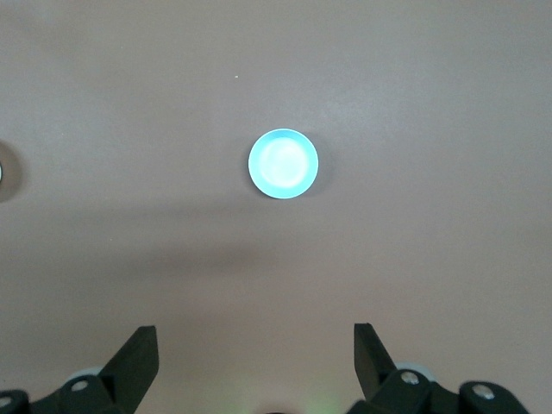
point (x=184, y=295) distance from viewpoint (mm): 661
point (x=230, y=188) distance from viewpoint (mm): 624
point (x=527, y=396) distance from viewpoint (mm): 681
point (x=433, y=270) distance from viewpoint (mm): 641
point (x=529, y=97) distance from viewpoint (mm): 584
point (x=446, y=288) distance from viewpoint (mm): 646
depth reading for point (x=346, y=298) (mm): 655
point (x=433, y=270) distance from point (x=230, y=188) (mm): 419
